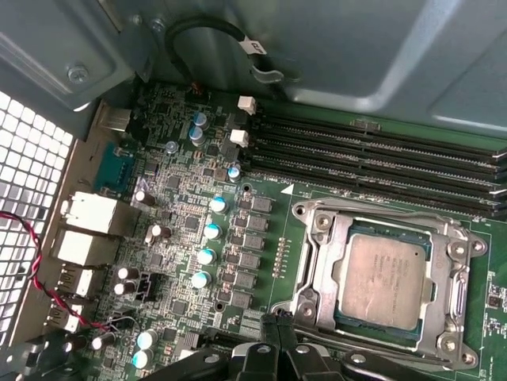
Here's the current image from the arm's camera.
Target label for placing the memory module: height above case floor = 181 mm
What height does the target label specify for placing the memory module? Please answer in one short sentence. The label specifies a height of 181 mm.
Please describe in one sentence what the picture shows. The picture shows a green computer motherboard inside a metal case, with a processor in its socket, a row of dark memory slots, and a black gripper at the bottom edge.
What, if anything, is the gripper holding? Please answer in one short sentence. The gripper does not appear to be holding anything.
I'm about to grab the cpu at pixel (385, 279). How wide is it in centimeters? 3.9 cm.
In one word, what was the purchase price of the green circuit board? Unknown
